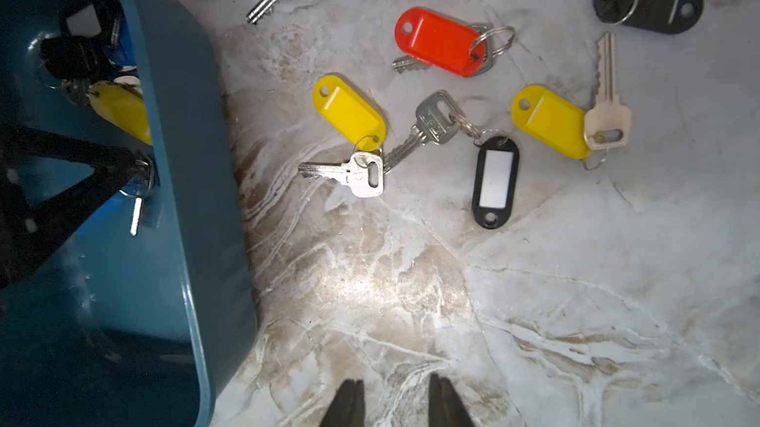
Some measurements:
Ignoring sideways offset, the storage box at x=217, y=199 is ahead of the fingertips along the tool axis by 9.8 cm.
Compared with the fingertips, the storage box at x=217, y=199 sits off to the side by 9.8 cm to the left.
